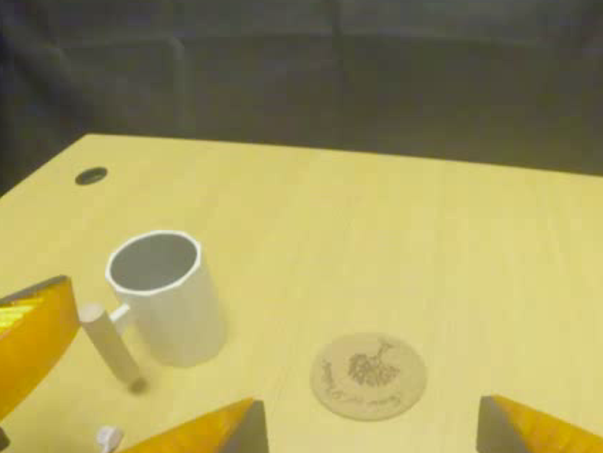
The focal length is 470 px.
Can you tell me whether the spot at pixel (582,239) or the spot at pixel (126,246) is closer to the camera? The spot at pixel (126,246)
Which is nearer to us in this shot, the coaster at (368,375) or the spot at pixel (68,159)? The coaster at (368,375)
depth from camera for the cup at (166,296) About 0.282 meters
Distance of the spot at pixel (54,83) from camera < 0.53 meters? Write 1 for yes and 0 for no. 0
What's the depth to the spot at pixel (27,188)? About 0.639 meters
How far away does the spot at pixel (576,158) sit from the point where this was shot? About 0.566 meters
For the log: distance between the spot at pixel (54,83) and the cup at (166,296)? About 0.799 meters
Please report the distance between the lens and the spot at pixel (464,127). About 0.608 meters
